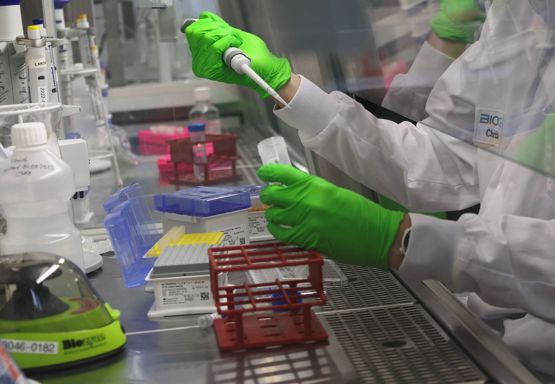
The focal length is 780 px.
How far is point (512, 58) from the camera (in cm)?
89.4
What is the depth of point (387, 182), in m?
1.376
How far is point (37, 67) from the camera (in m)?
1.085
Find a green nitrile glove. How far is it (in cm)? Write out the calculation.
Position in the image: (327, 217)
Edge pixels: (257, 174), (390, 246)
Size in the image = √((390 − 257)² + (246 − 174)²) = 151 px
Physical size ≈ 19.0 cm
Distance from the camera = focal length × physical size / size in the image = 780 × 19.0 / 151 = 98.1 cm
